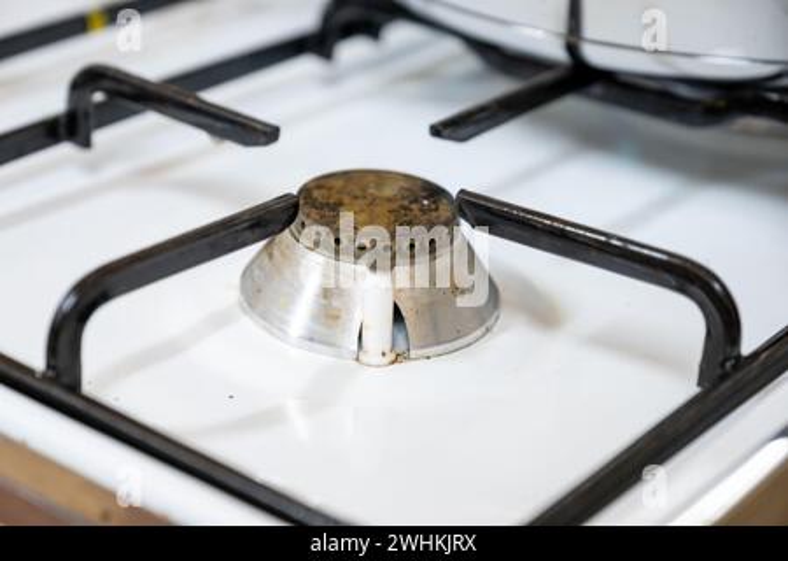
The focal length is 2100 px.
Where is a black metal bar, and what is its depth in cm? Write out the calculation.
Pixel: (622, 265)
Edge pixels: (461, 191), (738, 328)
Size in pixels = sqrt((738 - 461)^2 + (328 - 191)^2) = 309 px
Real size ≈ 8.5 cm
Distance from the camera = focal length * real size / size in pixels = 2100 * 8.5 / 309 = 57.8 cm
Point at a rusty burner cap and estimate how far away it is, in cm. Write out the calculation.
Pixel: (373, 204)
Edge pixels: (300, 202), (454, 205)
Size in pixels = sqrt((454 - 300)^2 + (205 - 202)^2) = 154 px
Real size ≈ 4.5 cm
Distance from the camera = focal length * real size / size in pixels = 2100 * 4.5 / 154 = 61.4 cm
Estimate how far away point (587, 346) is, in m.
0.611
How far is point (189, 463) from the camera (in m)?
0.531
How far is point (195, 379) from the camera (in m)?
0.585
